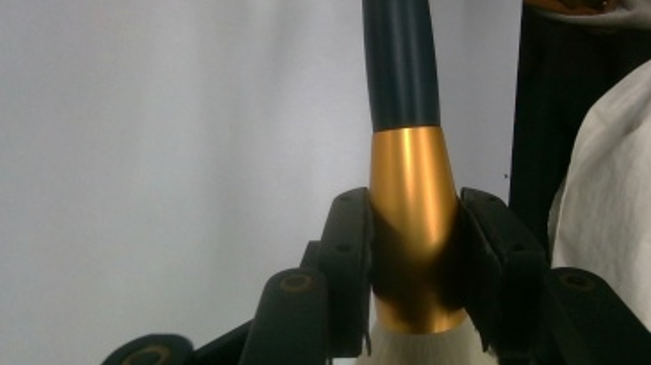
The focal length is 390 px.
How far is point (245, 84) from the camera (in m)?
0.185
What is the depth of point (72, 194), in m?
0.167
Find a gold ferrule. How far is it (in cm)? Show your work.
Position in the image: (412, 191)
Edges: (408, 129), (421, 332)
Size in pixels = √((421 − 408)² + (332 − 129)²) = 203 px
True size ≈ 4.1 cm
Depth = focal length × true size ÷ size in pixels = 390 × 4.1 ÷ 203 = 7.9 cm
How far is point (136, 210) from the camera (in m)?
0.170
